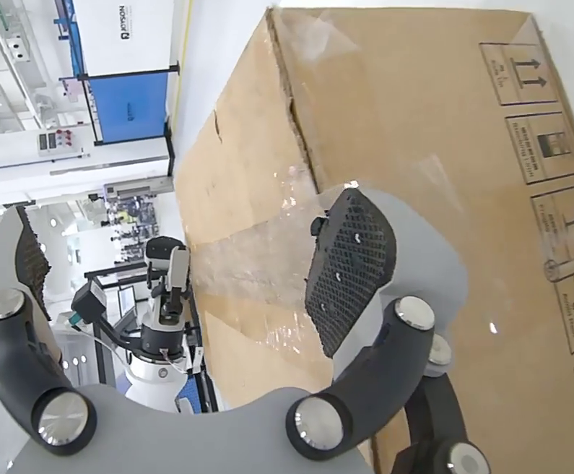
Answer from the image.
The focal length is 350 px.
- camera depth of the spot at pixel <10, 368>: 6.3 cm
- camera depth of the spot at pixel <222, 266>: 30.0 cm
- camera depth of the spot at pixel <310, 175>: 14.2 cm
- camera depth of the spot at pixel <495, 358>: 16.9 cm
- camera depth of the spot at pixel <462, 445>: 7.9 cm
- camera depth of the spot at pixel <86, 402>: 5.8 cm
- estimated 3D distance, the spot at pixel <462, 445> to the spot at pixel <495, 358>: 10.4 cm
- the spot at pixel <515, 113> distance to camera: 18.3 cm
